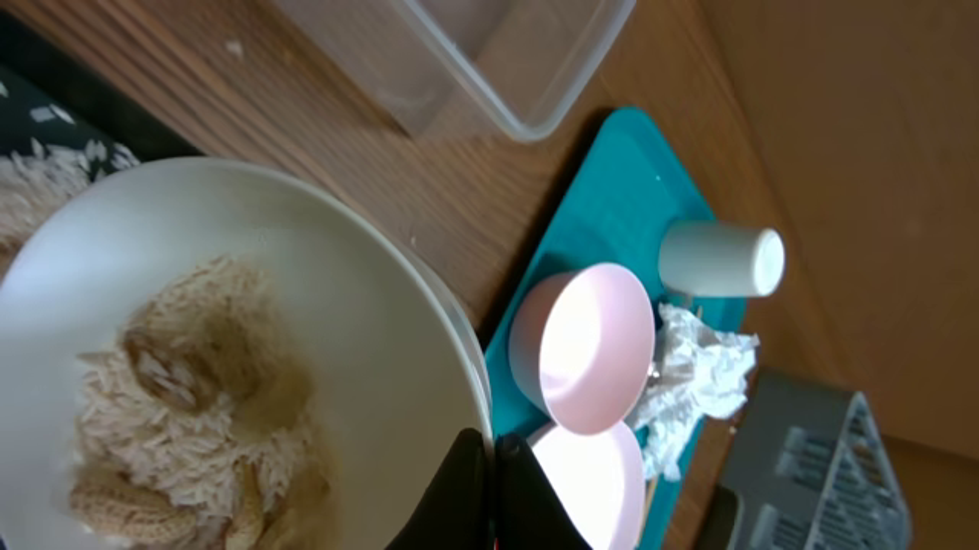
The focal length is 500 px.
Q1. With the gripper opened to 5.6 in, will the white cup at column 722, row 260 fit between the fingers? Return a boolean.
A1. true

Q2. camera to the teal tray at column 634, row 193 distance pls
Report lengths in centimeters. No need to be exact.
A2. 42

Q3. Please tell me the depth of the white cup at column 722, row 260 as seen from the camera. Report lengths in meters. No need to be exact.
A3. 0.42

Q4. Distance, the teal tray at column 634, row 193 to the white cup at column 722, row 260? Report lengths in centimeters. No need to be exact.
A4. 9

